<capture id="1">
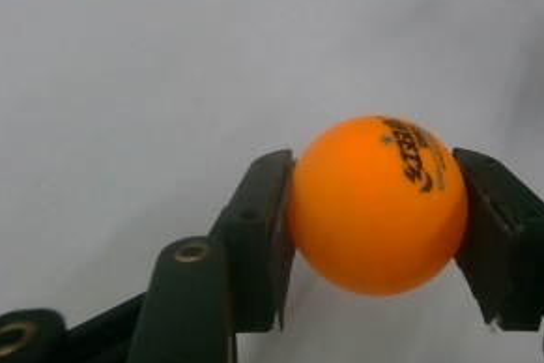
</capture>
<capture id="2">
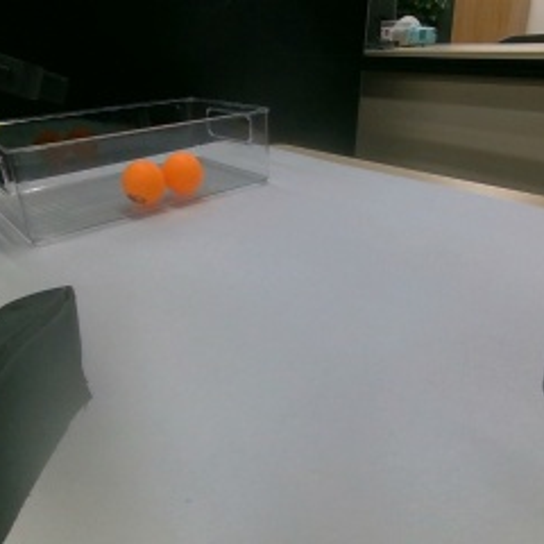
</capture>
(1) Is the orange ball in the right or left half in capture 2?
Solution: Left.
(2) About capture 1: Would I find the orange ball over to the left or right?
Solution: Right.
